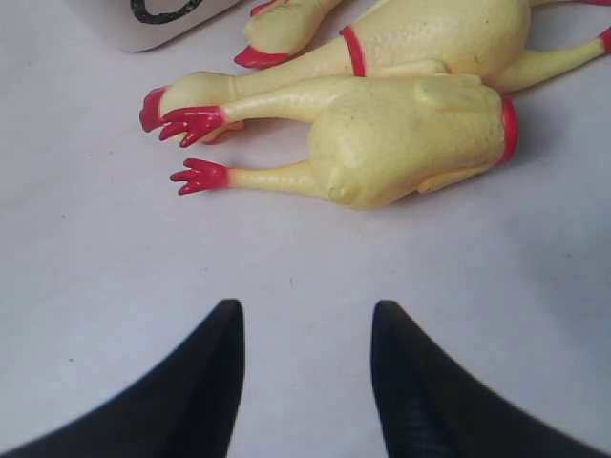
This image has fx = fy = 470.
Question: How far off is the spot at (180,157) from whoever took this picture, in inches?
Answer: 14.6 in

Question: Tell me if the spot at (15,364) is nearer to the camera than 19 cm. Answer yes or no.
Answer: No

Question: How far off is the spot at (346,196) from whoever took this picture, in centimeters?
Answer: 27.2 cm

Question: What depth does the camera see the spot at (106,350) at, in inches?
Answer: 13.0 in

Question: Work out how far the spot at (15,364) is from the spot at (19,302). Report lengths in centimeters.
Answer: 4.3 cm

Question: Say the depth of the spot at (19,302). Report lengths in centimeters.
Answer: 35.0 cm

